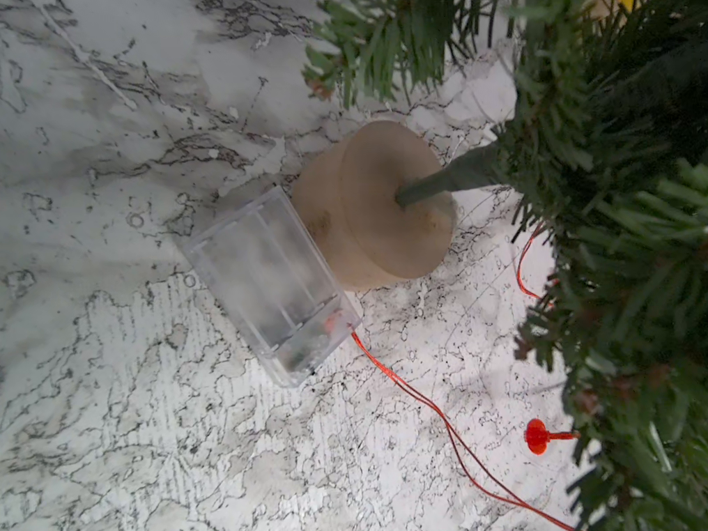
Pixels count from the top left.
Please report how much more distance separates the camera from the point at <495, 282> than from the point at <283, 527>. Answer: 12.3 centimetres.
Depth estimate for the point at <368, 488>, please. Answer: 25.0 centimetres.
The point at <117, 497> is less than 10 centimetres from camera, true? Reply YES or NO. Answer: NO.
